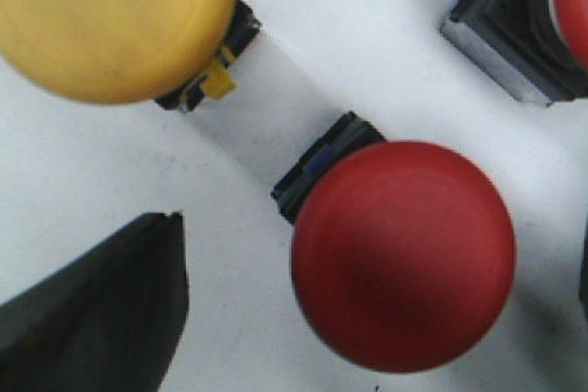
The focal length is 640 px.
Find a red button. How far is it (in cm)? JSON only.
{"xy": [402, 250], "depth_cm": 10.7}
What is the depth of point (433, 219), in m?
0.11
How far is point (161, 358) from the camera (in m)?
0.10
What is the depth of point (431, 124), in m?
0.18
